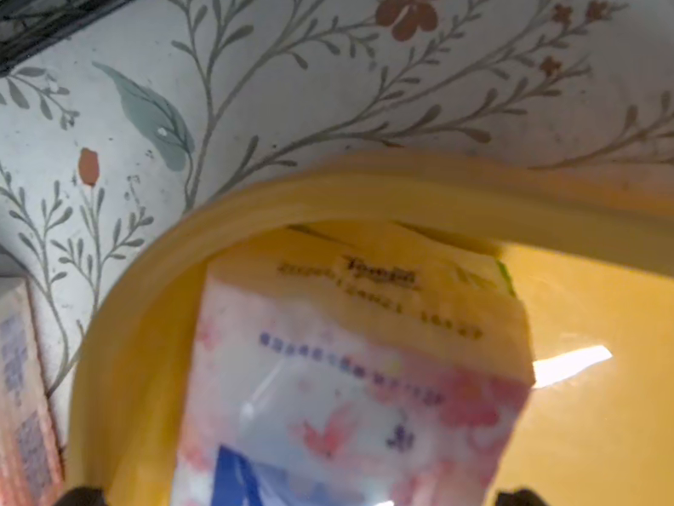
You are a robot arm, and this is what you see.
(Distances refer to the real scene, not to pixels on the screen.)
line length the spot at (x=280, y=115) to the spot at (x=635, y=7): 8.3 cm.
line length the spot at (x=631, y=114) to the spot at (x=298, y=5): 7.9 cm.
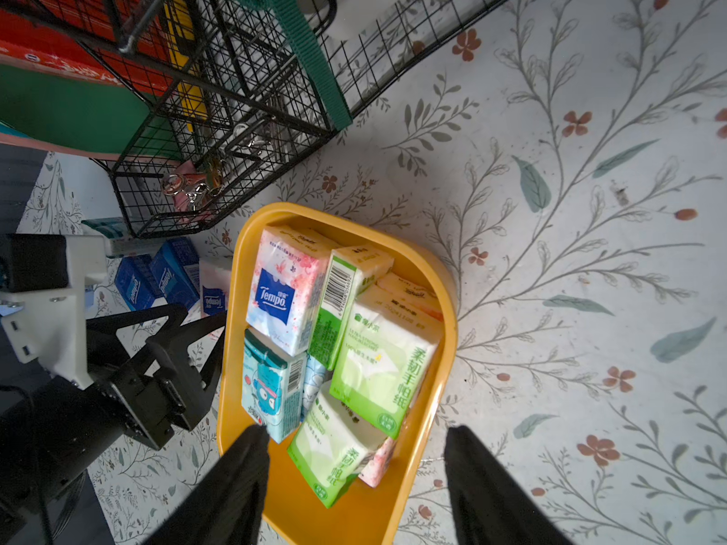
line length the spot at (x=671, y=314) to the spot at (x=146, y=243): 44.5 cm.
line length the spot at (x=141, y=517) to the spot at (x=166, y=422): 51.0 cm.
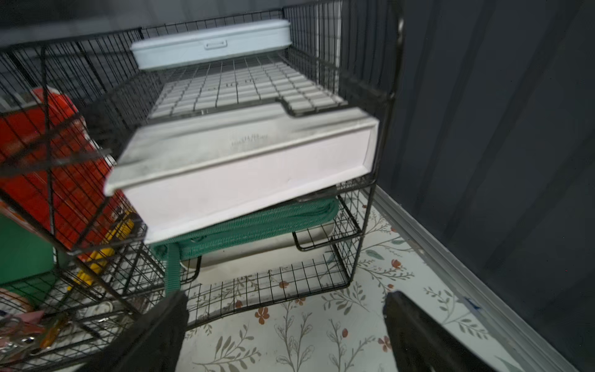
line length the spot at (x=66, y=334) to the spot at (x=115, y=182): 25.8 cm.
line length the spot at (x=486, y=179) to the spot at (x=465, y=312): 14.8 cm.
